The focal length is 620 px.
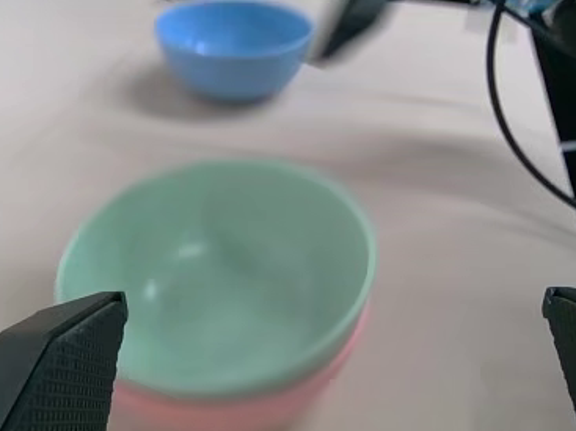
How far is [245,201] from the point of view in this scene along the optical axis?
31.0cm

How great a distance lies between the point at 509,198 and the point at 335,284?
0.19 m

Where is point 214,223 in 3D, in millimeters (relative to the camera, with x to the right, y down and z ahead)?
(-38, 5, 322)

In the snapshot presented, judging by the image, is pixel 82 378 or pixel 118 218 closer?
pixel 82 378

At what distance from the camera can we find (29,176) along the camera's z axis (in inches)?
16.65

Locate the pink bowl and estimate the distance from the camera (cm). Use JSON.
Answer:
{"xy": [234, 408], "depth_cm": 22.2}

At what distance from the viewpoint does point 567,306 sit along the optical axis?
0.10m

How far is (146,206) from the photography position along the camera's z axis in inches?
12.07

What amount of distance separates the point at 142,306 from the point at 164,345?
2.5 centimetres

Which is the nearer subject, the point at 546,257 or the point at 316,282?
the point at 316,282

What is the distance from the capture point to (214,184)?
1.009 ft

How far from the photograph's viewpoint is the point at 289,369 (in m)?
0.22

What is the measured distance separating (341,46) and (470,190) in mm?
179

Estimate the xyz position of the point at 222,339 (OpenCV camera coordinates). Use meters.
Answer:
(-0.033, 0.062, 0.304)

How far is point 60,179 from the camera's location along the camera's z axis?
42.0 centimetres

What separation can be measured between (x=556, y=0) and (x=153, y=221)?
27.2 centimetres

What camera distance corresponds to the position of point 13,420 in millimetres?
62

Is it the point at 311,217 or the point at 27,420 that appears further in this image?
the point at 311,217
